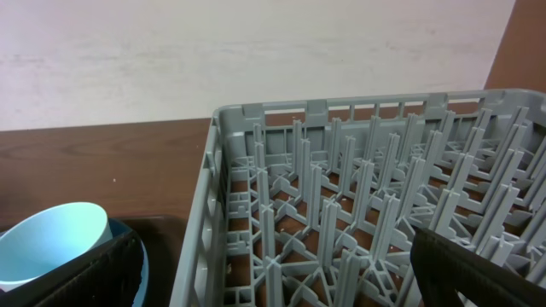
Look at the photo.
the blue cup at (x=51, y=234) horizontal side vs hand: Left.
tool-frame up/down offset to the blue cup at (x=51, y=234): Down 8.7 cm.
